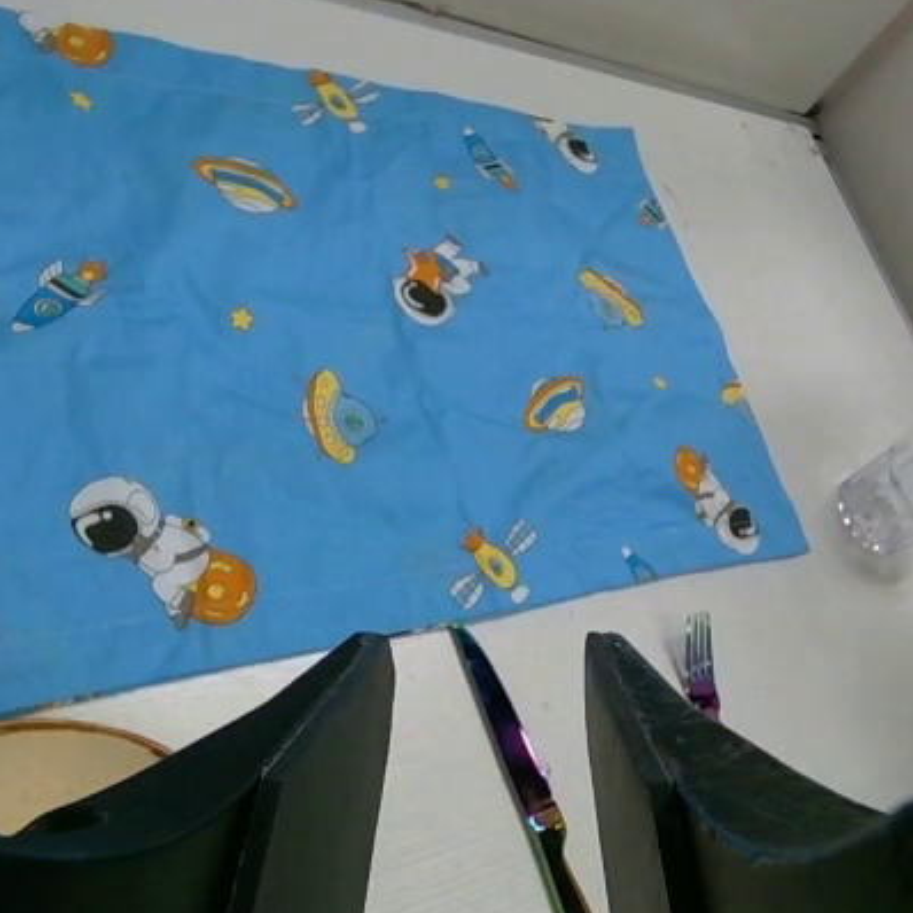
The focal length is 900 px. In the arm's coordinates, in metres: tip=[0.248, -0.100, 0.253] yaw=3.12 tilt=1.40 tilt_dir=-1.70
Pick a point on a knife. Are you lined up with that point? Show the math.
Knife: pixel (524, 771)
Spot straight below the gripper: (170, 855)
Error right in the picture ≈ 0.157 m
Error up in the picture ≈ 0.051 m
Picture right, in the arm's axes = (cos(yaw), sin(yaw)) = (cos(3.12), sin(3.12)) = (-1.000, 0.022)
Picture up, in the arm's axes = (-sin(yaw), cos(yaw)) = (-0.022, -1.000)
Move = error right · picture right + error up · picture up = 0.157 · (-1.000, 0.022) + 0.051 · (-0.022, -1.000) = (-0.158, -0.048) m
New position = tip + move = (0.248, -0.100) + (-0.158, -0.048) = (0.090, -0.148) m
Distance to move = √((-0.158)² + (-0.048)²) = 0.165 m
Lined up (within 0.02 m)? 0.165 ≥ 0.02, so no
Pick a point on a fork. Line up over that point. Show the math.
Fork: pixel (698, 638)
Spot straight below the gripper: (170, 855)
Error right in the picture ≈ 0.274 m
Error up in the picture ≈ 0.143 m
Picture right, in the arm's axes = (cos(yaw), sin(yaw)) = (cos(3.12), sin(3.12)) = (-1.000, 0.022)
Picture up, in the arm's axes = (-sin(yaw), cos(yaw)) = (-0.022, -1.000)
Move = error right · picture right + error up · picture up = 0.274 · (-1.000, 0.022) + 0.143 · (-0.022, -1.000) = (-0.277, -0.137) m
New position = tip + move = (0.248, -0.100) + (-0.277, -0.137) = (-0.029, -0.237) m
Distance to move = √((-0.277)² + (-0.137)²) = 0.309 m
Already lined up (within 0.02 m)? 0.309 ≥ 0.02, so no
